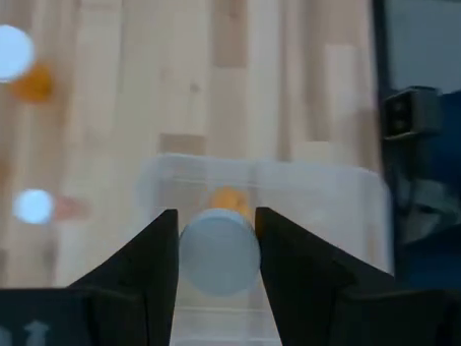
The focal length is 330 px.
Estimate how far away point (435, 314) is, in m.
0.04
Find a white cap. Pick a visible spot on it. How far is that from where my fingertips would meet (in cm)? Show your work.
Where the fingertips would meet: at (216, 224), depth ~ 11.0 cm
White cap: at (219, 253), depth ~ 9.5 cm
Forward = object depth - fingertip depth = 9.5 - 11.0 = -1.5 cm
Right of the fingertips ~ 0.0 cm
Down from the fingertips ~ 0.6 cm
Total distance = sqrt(forward**2 + right**2 + down**2) = sqrt((-1.5)**2 + 0.0**2 + 0.6**2) = 1.6 cm
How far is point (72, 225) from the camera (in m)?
0.30
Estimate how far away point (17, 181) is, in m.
0.31
